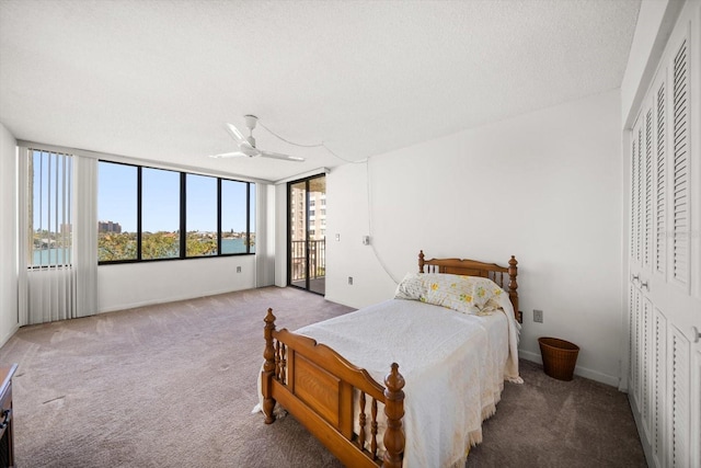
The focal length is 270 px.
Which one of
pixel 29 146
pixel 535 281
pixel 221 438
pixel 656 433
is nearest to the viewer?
pixel 656 433

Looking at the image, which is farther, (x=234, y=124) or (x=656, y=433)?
(x=234, y=124)

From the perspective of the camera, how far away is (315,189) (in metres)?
6.17

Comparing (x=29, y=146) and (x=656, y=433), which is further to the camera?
(x=29, y=146)

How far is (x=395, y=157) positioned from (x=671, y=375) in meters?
3.33

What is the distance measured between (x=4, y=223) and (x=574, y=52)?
228 inches

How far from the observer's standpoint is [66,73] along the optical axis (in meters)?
2.08

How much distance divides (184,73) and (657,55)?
2.91m

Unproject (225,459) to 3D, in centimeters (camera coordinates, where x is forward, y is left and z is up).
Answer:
(158, 73, -131)

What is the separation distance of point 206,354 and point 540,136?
13.5 feet

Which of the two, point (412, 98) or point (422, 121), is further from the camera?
point (422, 121)

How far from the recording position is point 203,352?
297 centimetres

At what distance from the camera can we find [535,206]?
271cm

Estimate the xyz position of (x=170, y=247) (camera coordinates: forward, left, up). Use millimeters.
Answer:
(5141, 3406, -248)

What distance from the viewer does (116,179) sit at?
4551mm

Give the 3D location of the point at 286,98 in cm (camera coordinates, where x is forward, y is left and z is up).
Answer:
(243, 57, 121)

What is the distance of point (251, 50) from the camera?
5.92 feet

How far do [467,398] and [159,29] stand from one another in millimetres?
2854

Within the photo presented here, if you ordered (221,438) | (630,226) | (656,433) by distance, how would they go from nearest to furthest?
(656,433) → (221,438) → (630,226)

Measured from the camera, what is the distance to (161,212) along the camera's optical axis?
500 cm

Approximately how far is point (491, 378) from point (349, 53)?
2.48 metres

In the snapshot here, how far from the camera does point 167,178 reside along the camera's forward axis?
5070 mm

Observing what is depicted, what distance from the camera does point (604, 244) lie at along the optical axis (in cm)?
236
